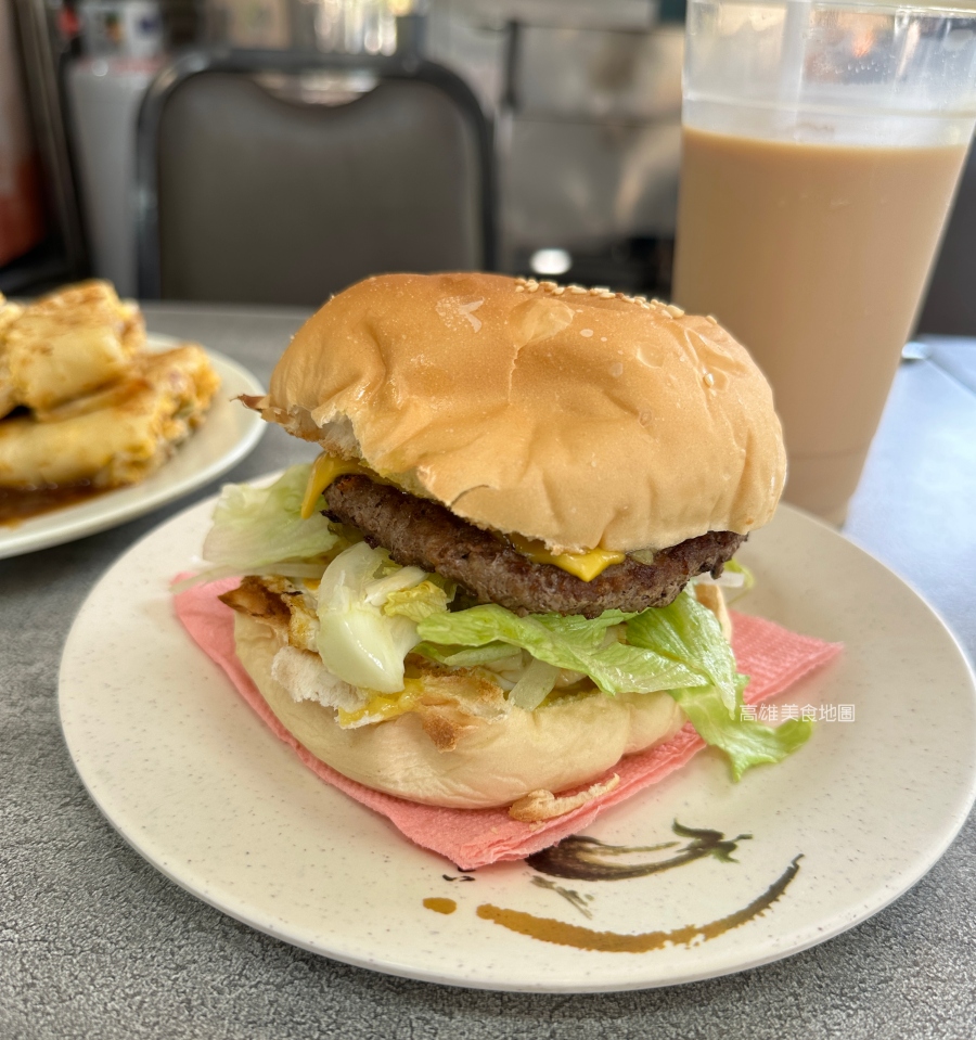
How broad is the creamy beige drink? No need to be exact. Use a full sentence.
The span of the creamy beige drink from edge to edge is 7cm.
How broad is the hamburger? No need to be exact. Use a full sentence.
The span of the hamburger from edge to edge is 13cm.
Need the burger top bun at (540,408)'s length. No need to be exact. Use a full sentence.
The true length of the burger top bun at (540,408), not its pixel size, is 11cm.
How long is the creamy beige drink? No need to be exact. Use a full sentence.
In real life, the creamy beige drink is about 11cm long.
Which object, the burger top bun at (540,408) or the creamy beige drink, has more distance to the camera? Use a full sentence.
Comparing how far the burger top bun at (540,408) and the creamy beige drink are from the camera, the farther is the creamy beige drink.
